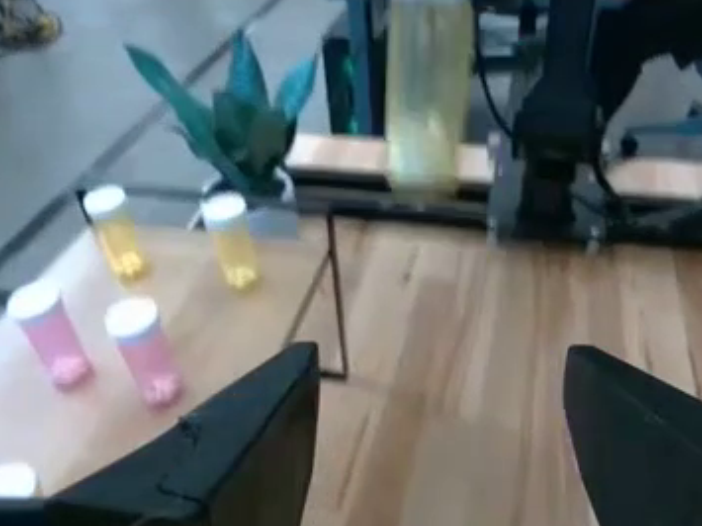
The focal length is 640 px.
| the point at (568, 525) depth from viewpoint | 44 centimetres |
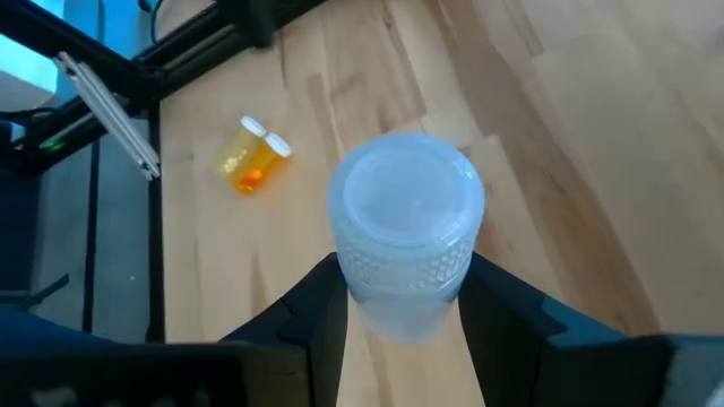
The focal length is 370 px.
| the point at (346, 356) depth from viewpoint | 28 centimetres |
